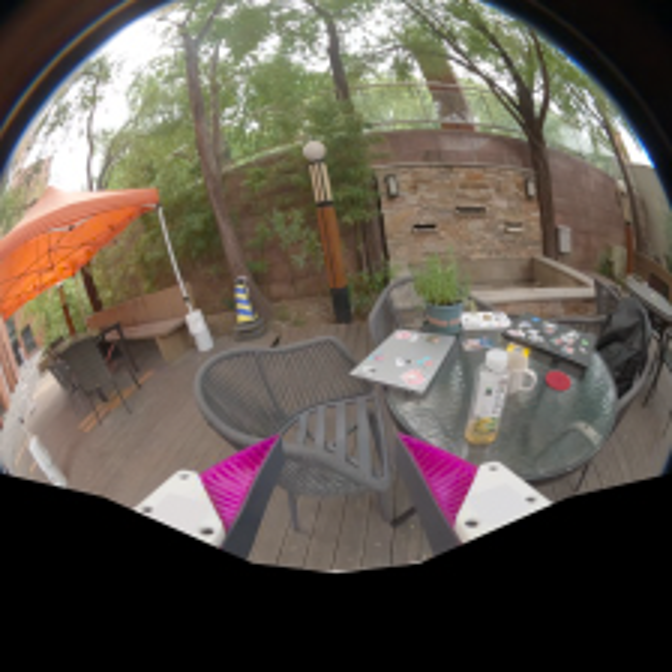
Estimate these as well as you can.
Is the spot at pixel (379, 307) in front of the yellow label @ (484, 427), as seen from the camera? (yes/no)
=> no
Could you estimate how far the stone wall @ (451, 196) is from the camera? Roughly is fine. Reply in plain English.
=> The depth at the stone wall @ (451, 196) is 3.0 metres.
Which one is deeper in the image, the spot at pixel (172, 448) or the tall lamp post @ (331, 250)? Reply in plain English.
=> Of the two, the tall lamp post @ (331, 250) and the spot at pixel (172, 448), the farther is the tall lamp post @ (331, 250).
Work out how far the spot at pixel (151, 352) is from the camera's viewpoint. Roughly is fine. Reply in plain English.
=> As far as I can tell, the spot at pixel (151, 352) is 3.2 metres from the camera.
